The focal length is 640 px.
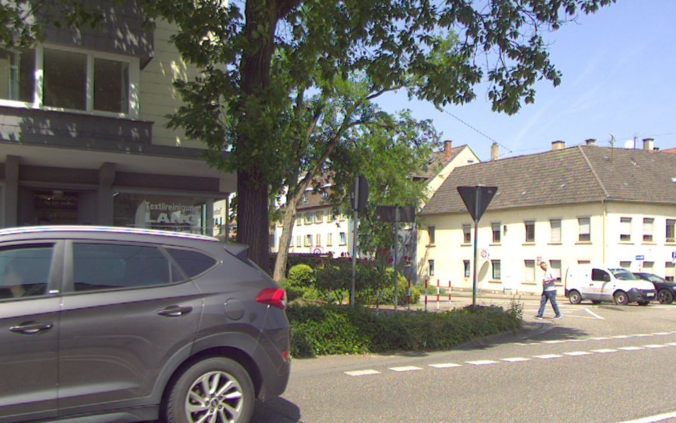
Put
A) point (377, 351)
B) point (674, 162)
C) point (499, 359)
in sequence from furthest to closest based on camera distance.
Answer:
point (674, 162) > point (377, 351) > point (499, 359)

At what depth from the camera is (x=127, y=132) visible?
48.7ft

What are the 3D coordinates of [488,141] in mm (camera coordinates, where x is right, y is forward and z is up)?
(14003, 60249, 6251)

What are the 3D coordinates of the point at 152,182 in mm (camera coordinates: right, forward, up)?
(-4778, 16335, 709)

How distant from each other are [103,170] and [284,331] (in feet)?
36.3

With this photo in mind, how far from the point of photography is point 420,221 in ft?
196

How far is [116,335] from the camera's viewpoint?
4.47 metres

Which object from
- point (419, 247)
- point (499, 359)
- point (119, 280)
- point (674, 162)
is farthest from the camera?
point (419, 247)

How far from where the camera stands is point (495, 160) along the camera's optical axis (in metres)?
56.6

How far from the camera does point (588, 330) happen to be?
1321cm

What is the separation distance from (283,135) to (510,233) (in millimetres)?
41676

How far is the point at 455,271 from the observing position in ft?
181

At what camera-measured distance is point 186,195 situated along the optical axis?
60.9 feet

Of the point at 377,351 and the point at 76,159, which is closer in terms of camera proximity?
the point at 377,351

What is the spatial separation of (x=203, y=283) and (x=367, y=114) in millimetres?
26169

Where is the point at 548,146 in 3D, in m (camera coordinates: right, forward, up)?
(16.92, 51.89, 4.96)

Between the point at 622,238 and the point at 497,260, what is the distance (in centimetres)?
1037

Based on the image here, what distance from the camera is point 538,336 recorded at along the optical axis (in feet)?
39.2

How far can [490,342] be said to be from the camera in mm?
10952

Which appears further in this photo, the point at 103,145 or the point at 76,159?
the point at 76,159

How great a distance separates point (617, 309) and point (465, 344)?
38.4 feet

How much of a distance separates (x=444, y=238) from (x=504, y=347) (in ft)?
154

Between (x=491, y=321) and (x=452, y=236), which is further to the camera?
(x=452, y=236)
